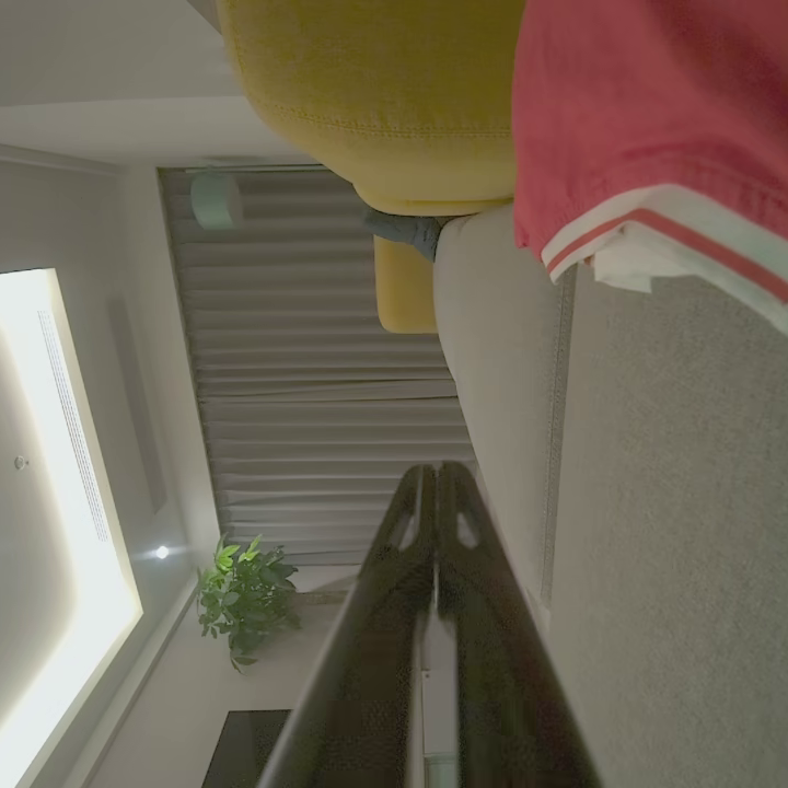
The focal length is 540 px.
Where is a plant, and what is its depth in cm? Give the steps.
Location: (248, 589)
Opposite edges: (200, 607), (291, 601)
Size in pixels = sqrt((291 - 200)^2 + (607 - 601)^2) = 91 px
Real size: about 57.6 cm
Depth = focal length * real size / size in pixels = 540 * 57.6 / 91 = 341.8 cm
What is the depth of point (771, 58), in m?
0.10
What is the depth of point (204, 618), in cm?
358.3
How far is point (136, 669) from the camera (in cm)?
337.9
